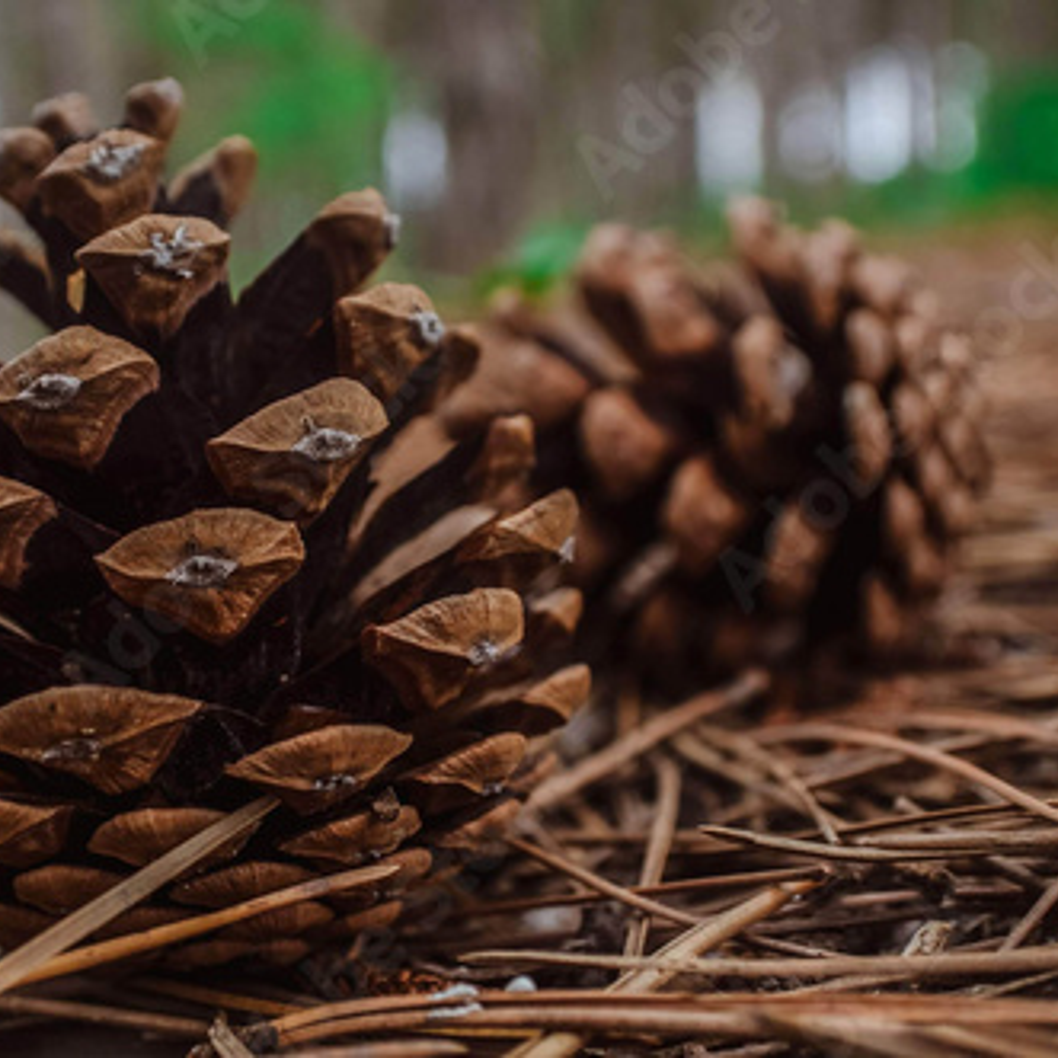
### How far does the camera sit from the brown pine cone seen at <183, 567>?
15.1 cm

